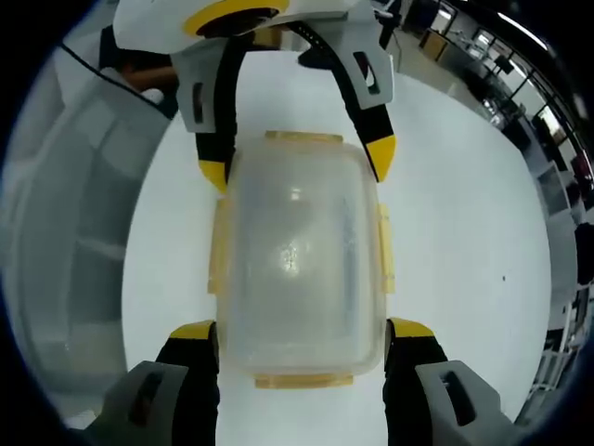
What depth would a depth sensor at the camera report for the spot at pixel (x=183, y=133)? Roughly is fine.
About 9 inches
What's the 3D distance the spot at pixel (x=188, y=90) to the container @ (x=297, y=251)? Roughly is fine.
About 6 inches
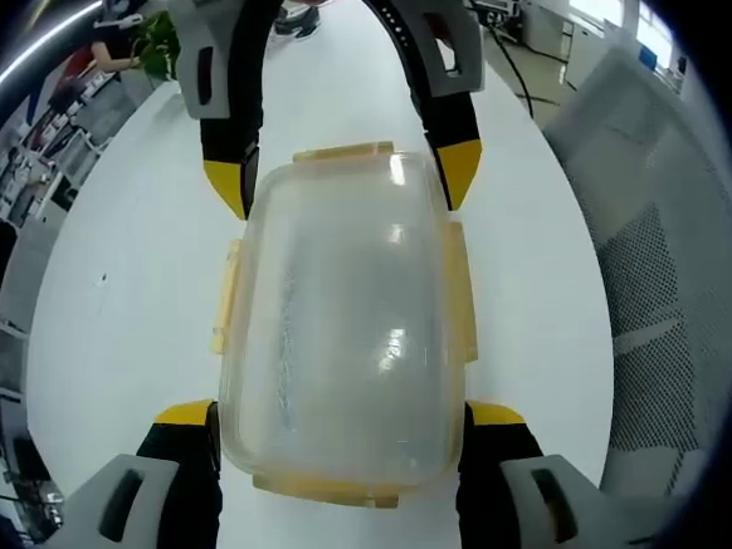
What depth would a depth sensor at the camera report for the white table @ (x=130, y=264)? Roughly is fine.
About 10 inches
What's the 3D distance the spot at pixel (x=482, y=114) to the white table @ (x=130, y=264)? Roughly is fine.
About 19 inches
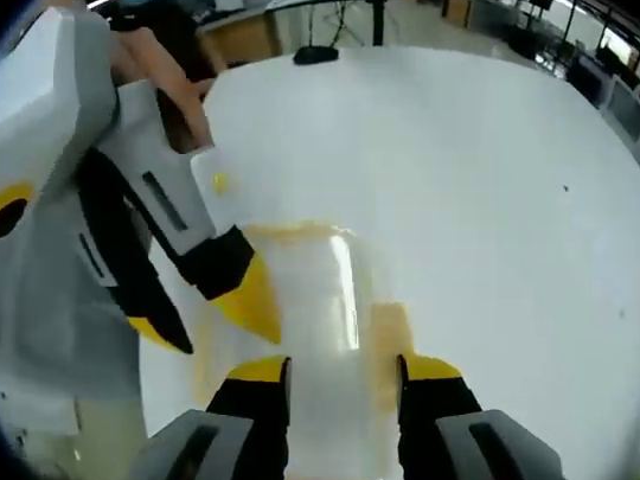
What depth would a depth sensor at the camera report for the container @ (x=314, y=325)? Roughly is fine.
About 8 inches
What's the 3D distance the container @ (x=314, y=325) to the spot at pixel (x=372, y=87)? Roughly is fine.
About 15 inches
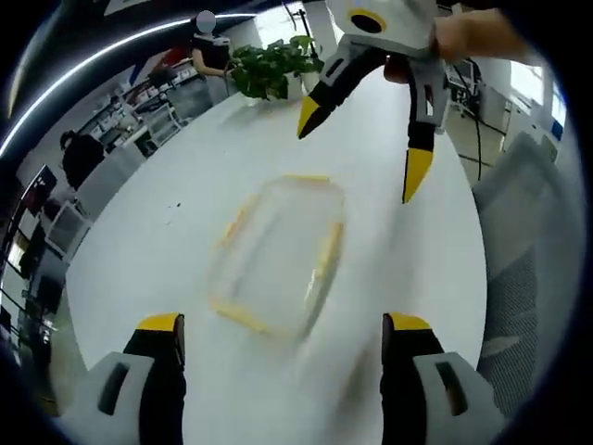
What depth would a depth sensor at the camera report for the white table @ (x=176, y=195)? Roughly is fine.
About 17 inches
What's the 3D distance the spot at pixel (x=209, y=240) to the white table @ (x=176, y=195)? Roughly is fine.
About 9 inches
